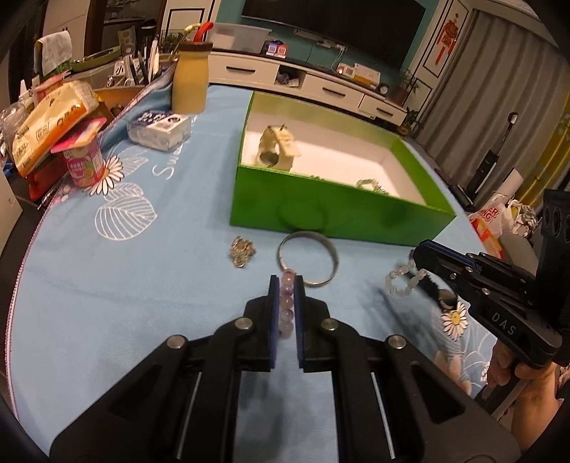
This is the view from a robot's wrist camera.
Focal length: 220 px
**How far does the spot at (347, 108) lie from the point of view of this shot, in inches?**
About 71.7 inches from the camera.

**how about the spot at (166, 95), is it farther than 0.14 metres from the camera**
yes

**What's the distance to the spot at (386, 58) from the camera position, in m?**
Looks like 1.577 metres.

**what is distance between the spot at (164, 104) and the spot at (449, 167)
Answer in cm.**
Best guess: 271.9 centimetres.

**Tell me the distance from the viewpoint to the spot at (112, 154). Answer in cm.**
Estimated at 22.3 centimetres.

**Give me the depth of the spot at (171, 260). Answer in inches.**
The depth is 6.7 inches.

